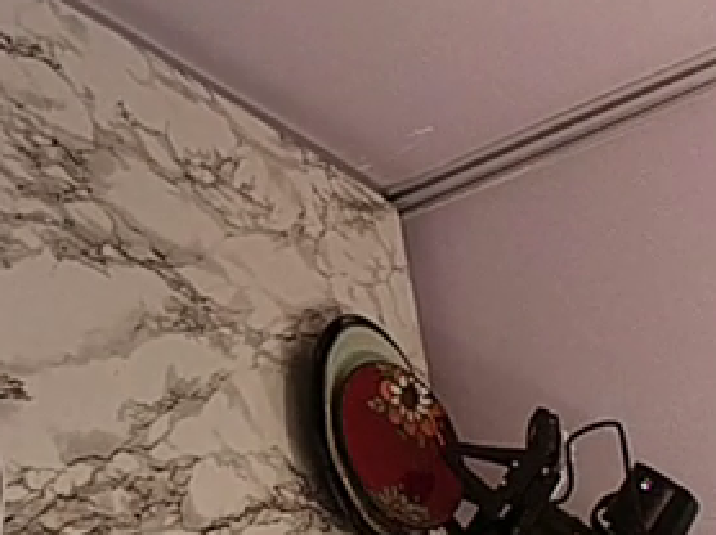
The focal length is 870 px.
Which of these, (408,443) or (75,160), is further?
(408,443)

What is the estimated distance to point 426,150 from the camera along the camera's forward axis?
0.997 m

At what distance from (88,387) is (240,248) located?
0.235m

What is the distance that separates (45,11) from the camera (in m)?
0.601

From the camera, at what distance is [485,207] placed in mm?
1032

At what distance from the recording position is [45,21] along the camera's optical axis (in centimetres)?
59.7

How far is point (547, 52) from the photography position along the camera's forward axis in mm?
858

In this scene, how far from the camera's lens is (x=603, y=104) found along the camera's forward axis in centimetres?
95.5

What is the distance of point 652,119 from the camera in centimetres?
94.9

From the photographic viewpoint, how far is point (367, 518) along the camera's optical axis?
69.8 centimetres

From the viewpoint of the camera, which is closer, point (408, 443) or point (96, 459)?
point (96, 459)

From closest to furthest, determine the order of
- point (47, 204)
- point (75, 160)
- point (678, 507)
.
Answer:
point (47, 204), point (75, 160), point (678, 507)

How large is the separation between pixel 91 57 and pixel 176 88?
102 millimetres

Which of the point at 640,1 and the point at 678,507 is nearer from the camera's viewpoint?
the point at 678,507

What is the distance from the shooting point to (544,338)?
0.948m

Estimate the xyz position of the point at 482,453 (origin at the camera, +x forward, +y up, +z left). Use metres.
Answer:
(0.731, -0.159, -0.109)

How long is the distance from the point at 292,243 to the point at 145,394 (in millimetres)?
274

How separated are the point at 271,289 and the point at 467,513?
34.1 centimetres

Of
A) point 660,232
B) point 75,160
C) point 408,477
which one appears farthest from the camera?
point 660,232

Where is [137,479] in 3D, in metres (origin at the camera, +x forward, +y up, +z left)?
(0.531, -0.136, 0.138)

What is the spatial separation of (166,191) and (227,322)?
0.113 meters

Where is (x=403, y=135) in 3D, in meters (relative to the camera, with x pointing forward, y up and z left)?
(0.957, 0.146, -0.051)

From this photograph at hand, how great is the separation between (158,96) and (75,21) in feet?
0.315
